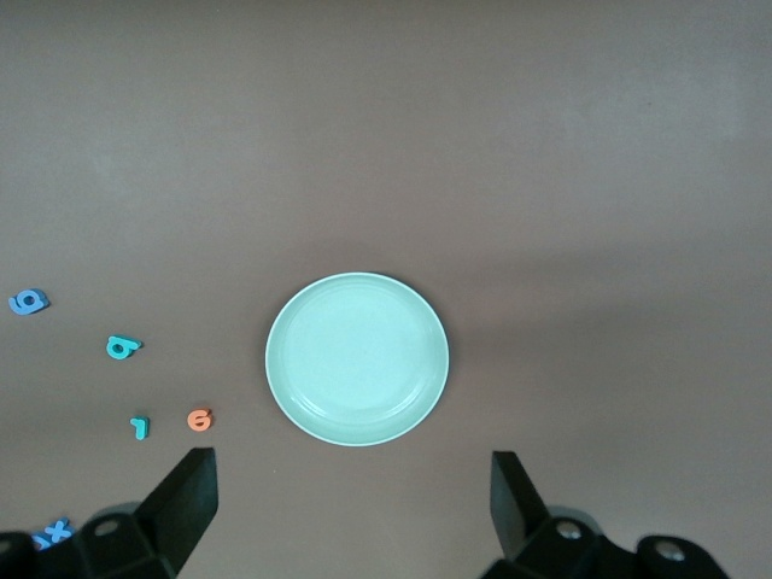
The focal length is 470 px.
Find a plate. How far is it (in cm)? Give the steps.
Pixel: (357, 344)
Edge pixels: (265, 359), (448, 359)
Size in pixels = 448 - 265 = 183 px
Real size: about 19.8 cm
Distance = focal length * real size / size in pixels = 470 * 19.8 / 183 = 50.9 cm
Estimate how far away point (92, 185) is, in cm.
48.3
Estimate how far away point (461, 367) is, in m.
0.54
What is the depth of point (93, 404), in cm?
53.0
